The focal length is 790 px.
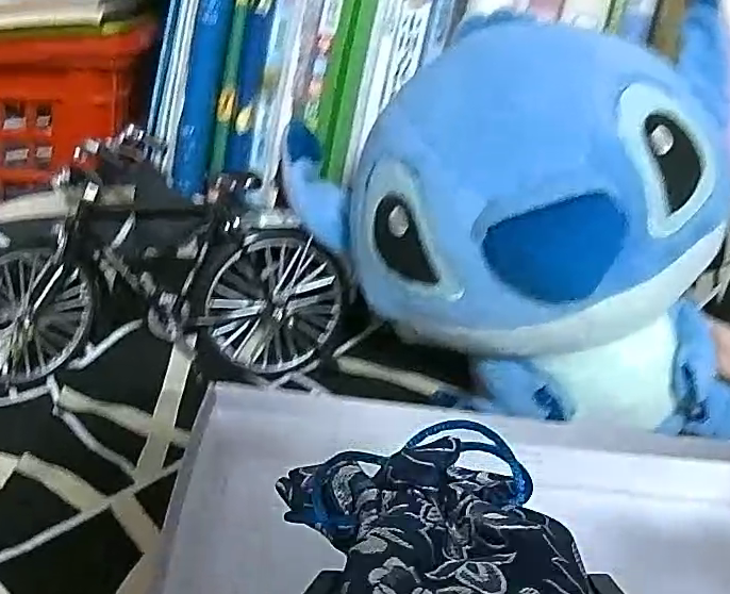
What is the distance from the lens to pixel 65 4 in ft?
0.924

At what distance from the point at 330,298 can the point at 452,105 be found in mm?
123

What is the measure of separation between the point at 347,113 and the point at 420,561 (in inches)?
10.47

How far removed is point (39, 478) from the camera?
0.895 feet

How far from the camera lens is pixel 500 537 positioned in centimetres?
13.9

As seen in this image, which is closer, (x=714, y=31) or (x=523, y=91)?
(x=523, y=91)

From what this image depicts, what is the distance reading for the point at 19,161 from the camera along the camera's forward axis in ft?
1.091

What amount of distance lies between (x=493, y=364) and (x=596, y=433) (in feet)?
0.167

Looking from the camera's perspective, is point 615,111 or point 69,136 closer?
point 615,111

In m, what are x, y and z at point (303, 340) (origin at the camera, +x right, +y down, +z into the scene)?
(-0.028, 0.019, 0.359)

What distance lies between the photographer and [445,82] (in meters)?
0.270

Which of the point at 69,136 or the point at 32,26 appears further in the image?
the point at 69,136

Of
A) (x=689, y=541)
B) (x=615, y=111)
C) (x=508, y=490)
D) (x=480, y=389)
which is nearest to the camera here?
(x=508, y=490)

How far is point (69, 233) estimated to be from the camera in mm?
307

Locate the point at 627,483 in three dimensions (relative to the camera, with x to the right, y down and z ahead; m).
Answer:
(0.103, 0.073, 0.295)

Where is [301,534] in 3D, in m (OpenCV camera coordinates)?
(-0.023, 0.081, 0.266)

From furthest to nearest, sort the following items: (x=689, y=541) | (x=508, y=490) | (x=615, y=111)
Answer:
(x=689, y=541)
(x=615, y=111)
(x=508, y=490)

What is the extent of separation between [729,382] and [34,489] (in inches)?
11.36

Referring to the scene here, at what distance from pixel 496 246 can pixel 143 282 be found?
6.32 inches

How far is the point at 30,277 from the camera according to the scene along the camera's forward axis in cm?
30.7

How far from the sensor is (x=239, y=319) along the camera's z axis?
0.346 m

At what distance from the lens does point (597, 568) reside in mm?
262

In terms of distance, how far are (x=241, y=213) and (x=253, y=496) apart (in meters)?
0.124
